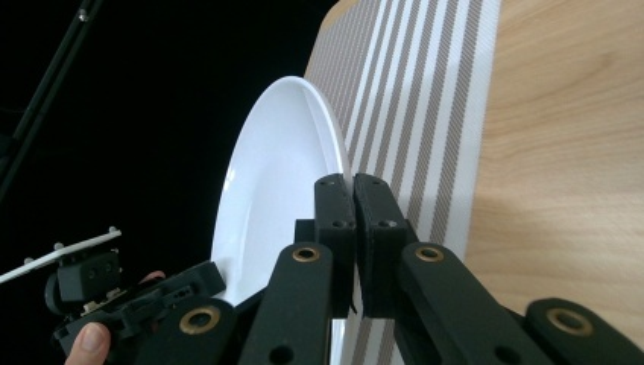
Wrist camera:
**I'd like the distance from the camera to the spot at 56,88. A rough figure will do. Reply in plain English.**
From the look of it, the spot at 56,88 is 80 centimetres from the camera.

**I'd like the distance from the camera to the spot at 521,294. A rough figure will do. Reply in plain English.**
From the look of it, the spot at 521,294 is 15 centimetres from the camera.

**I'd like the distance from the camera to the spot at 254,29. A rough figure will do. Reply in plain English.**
From the look of it, the spot at 254,29 is 102 centimetres from the camera.

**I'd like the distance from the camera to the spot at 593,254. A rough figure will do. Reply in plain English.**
From the look of it, the spot at 593,254 is 13 centimetres from the camera.

